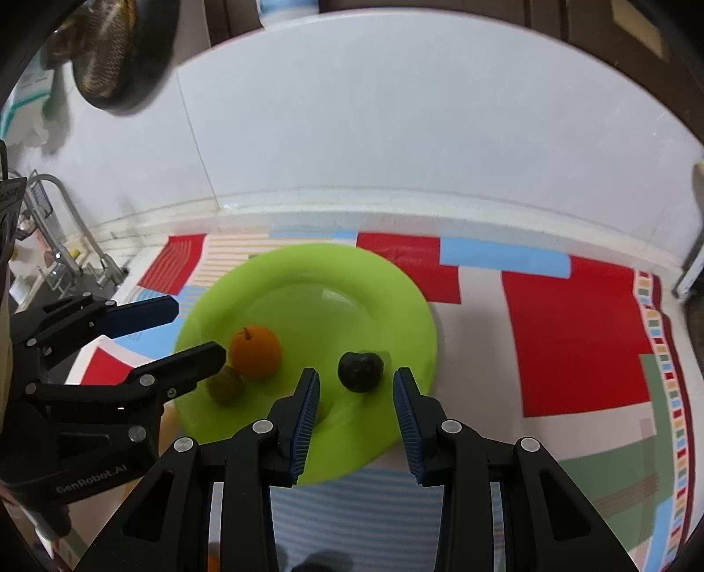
<question>Find the real distance, not the image one, between the plate seen at <325, 281> and the dark fruit seen at <361, 370>. Round it.</question>
<answer>About 11 cm apart.</answer>
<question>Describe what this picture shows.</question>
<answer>Black robotic grippers reach toward a bright green plate holding several fruit-like items, on a patchwork-patterned counter in a kitchen.</answer>
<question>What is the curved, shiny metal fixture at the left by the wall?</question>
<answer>A faucet</answer>
<question>I want to know how far the plate seen at <325, 281> is from the camera. Round it.</question>
<answer>That's 25 cm.</answer>
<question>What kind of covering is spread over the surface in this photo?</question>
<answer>It is a colourful patchwork-patterned cloth or mat with red, blue, white and green sections.</answer>
<question>Given 33 cm, is the point at <224, 332> nearer the camera than that? Write 1 for yes and 0 for no.</question>
<answer>1</answer>
<question>In terms of depth, which comes first from the camera: the point at <286, 233> or the dark fruit seen at <361, 370>?</question>
<answer>The dark fruit seen at <361, 370> is nearer.</answer>
